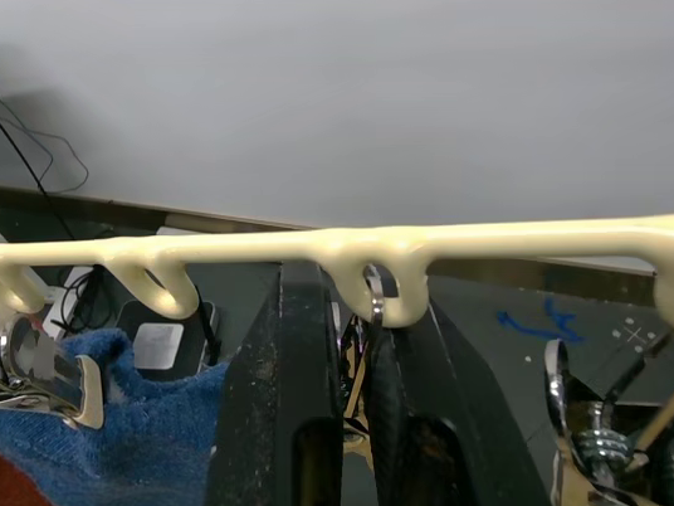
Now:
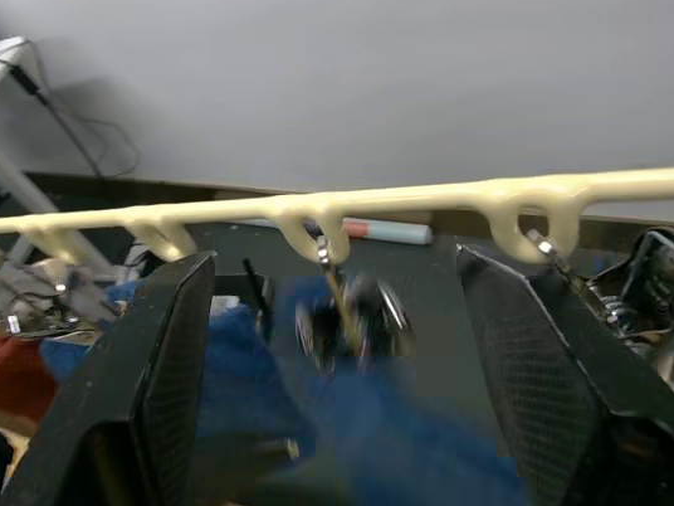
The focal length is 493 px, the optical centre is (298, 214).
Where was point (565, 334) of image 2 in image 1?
on the gripper
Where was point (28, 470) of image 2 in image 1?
on the gripper
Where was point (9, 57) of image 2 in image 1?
out of view
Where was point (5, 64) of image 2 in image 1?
out of view
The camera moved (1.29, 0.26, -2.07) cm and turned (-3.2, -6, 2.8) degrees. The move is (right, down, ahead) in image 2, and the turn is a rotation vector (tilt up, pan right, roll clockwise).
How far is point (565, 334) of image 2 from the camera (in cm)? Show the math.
Match in image 1: it moves with the camera, so can't triangulate
Estimated depth ≈ 6.8 cm
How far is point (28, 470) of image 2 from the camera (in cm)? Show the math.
Match in image 1: it moves with the camera, so can't triangulate
Estimated depth ≈ 5.8 cm
